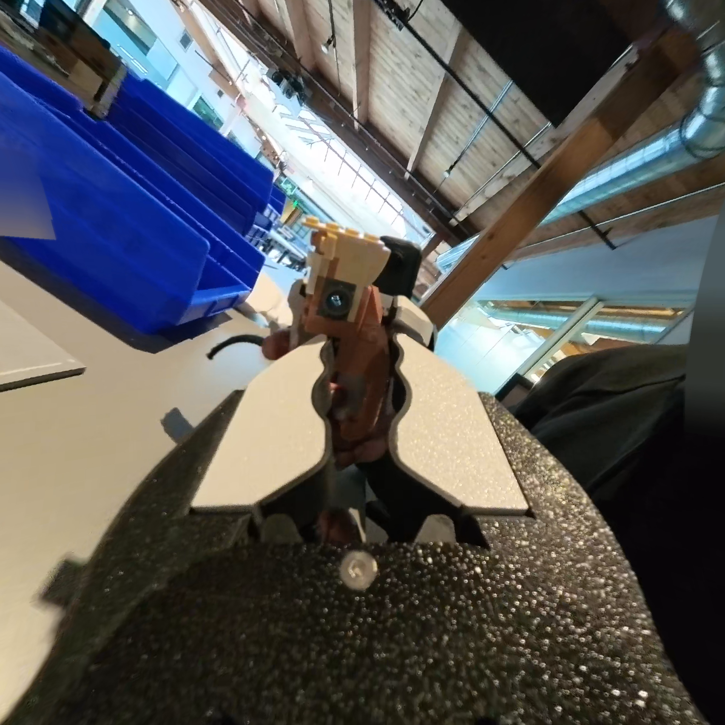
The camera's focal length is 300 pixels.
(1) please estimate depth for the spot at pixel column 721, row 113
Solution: Roughly 133 centimetres.
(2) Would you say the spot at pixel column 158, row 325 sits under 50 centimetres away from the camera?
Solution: Yep.
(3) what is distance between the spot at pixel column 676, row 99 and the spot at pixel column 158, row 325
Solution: Roughly 327 centimetres.
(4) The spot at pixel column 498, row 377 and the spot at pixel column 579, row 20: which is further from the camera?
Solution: The spot at pixel column 498, row 377.
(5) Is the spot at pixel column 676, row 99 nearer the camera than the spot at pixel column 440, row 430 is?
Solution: Nope.
